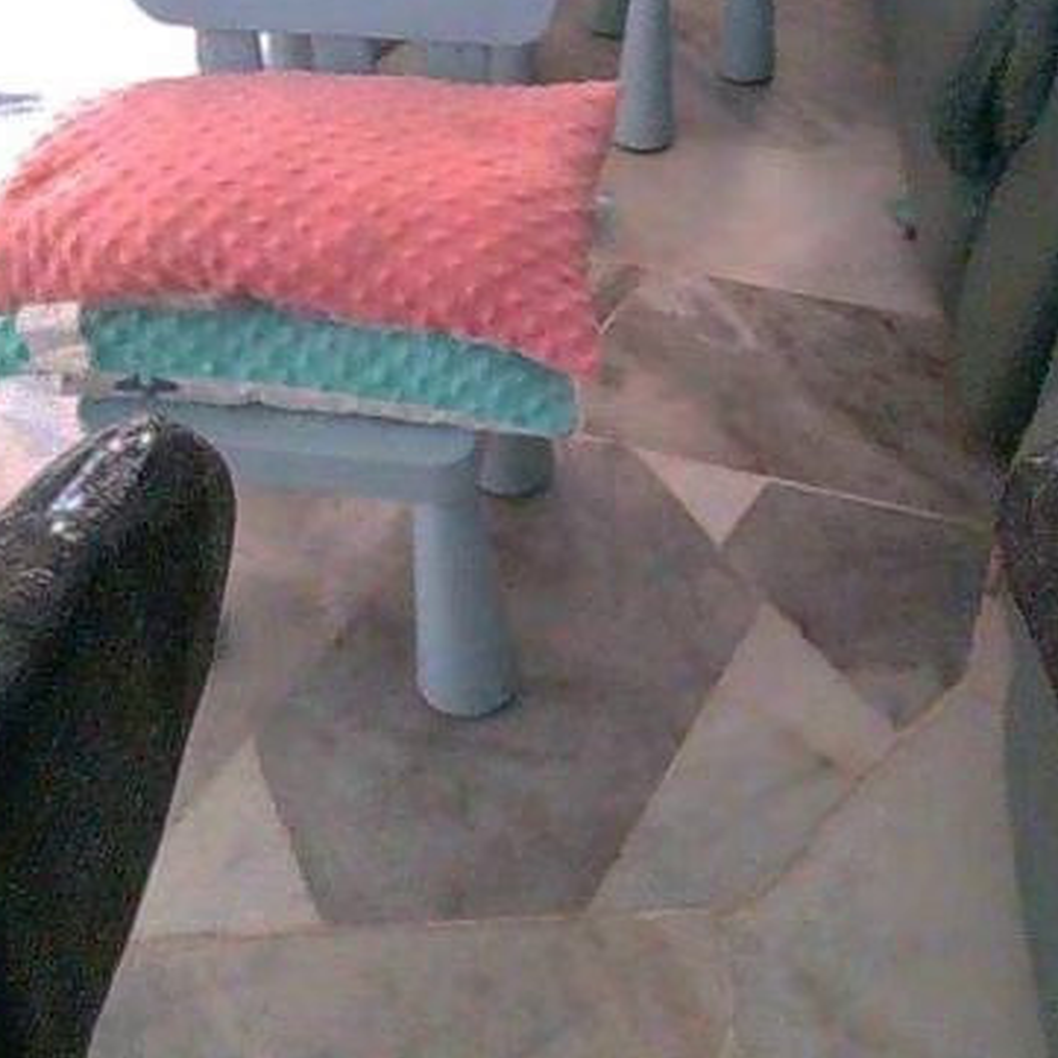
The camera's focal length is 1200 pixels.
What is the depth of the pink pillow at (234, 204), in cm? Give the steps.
Actual span ~ 39.8 cm
Opposite edges: (6, 189), (590, 228)
Apparent span = sqrt((590 - 6)**2 + (228 - 189)**2) = 585 px
Distance from the camera = focal length * actual span / apparent span = 1200 * 39.8 / 585 = 81.6 cm
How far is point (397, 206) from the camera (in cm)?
75.8
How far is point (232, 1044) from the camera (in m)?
0.820
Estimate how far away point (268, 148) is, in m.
0.794
